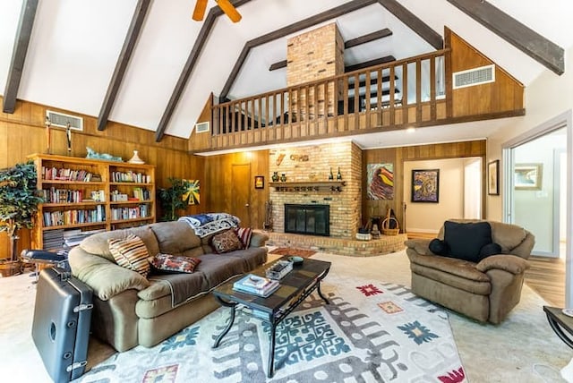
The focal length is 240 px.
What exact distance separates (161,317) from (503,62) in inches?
196

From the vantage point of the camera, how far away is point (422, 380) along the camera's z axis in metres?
1.65

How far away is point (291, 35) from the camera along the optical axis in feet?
18.0

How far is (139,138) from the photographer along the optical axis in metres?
5.71

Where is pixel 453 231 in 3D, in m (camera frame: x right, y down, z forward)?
(2.03, 0.48, 2.96)

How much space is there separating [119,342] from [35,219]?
11.2 feet

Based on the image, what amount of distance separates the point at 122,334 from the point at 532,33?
4804 millimetres

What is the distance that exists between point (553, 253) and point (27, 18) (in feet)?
30.0

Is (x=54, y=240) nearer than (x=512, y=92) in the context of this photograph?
No

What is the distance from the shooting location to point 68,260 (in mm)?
2266

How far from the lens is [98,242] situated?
2330 mm

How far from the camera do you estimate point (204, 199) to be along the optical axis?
7.40 m

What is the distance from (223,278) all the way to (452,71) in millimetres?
4373

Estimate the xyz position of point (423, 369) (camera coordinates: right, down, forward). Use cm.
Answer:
(98, 128, 175)

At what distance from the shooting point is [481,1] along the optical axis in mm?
2746

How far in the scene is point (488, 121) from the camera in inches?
145

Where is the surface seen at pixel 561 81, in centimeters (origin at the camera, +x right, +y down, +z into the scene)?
(287, -114, 254)

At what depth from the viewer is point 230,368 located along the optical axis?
1.76 m

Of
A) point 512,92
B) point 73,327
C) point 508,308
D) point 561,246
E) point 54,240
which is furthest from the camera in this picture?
point 561,246

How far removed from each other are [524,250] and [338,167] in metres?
3.22

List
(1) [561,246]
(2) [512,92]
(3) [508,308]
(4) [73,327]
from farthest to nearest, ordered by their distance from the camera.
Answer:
(1) [561,246] → (2) [512,92] → (3) [508,308] → (4) [73,327]

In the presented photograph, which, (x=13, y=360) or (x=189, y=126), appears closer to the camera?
(x=13, y=360)

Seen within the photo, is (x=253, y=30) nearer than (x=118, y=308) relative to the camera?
No
